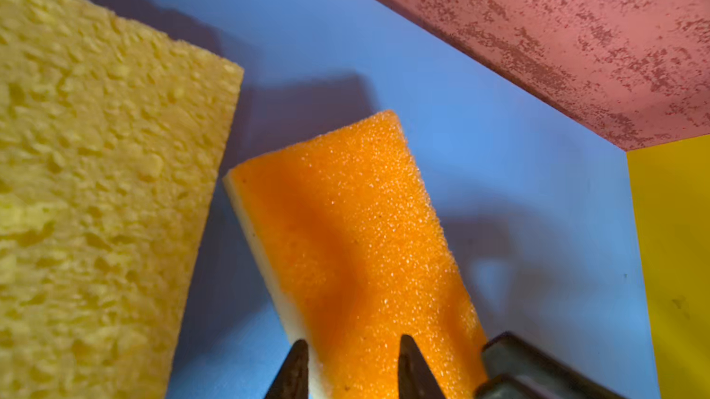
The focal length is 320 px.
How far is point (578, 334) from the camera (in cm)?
20.8
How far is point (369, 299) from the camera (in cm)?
10.9
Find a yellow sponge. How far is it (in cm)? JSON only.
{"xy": [68, 116], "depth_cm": 8.0}
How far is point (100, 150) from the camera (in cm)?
8.2
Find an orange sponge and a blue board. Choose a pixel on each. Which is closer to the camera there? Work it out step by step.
Orange sponge: at (339, 222), depth ≈ 10.9 cm
Blue board: at (525, 179), depth ≈ 20.8 cm
Depths: 10.9 < 20.8
Answer: orange sponge
